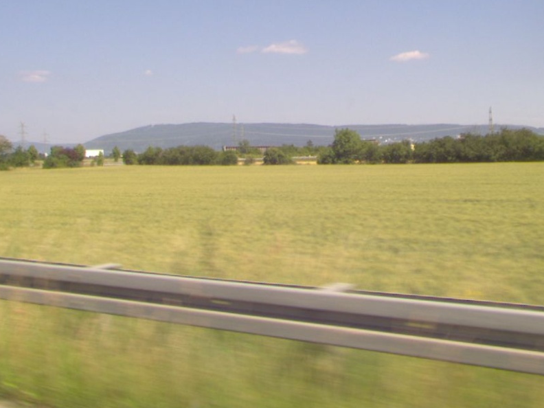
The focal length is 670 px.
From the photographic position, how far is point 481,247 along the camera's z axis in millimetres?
16901

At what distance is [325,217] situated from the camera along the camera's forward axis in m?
26.0

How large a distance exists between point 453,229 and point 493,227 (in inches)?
54.9

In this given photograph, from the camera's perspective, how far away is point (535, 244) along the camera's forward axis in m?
18.0

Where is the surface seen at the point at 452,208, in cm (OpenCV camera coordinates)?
(783, 18, 2897)

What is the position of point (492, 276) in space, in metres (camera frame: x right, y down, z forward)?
(4.03, 1.27, 12.28)

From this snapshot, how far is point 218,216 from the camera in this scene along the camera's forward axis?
2716cm

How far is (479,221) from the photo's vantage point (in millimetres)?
23618

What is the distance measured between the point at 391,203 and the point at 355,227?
989 cm

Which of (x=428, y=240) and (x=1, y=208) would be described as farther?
(x=1, y=208)

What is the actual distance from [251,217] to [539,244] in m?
11.6

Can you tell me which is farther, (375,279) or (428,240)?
(428,240)

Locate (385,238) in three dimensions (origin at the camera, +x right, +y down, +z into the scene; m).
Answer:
(3.32, 0.94, 19.62)

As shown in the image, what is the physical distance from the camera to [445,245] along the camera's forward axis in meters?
18.4

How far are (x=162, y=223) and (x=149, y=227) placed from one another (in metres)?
1.46

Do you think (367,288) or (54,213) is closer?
(367,288)

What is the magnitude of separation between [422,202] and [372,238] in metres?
14.2

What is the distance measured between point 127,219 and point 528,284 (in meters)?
18.9

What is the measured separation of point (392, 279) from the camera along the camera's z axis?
12205mm

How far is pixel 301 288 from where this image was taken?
443 inches

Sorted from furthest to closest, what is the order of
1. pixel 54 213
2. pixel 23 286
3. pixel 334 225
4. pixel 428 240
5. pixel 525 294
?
pixel 54 213 > pixel 334 225 > pixel 428 240 > pixel 525 294 > pixel 23 286

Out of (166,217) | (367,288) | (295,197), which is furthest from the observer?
(295,197)

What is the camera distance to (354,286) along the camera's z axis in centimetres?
1149
